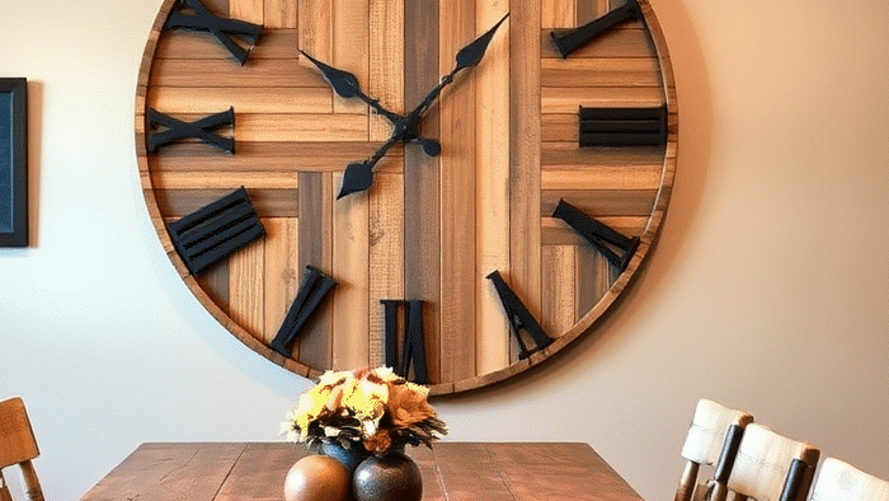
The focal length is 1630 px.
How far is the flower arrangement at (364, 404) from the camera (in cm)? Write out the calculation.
Opposite edges: (282, 436), (445, 424)
Physical size: about 28.4 cm
Size in pixels = sqrt((445 - 282)^2 + (436 - 424)^2) = 163 px
Depth = focal length * physical size / size in pixels = 1630 * 28.4 / 163 = 284.0 cm
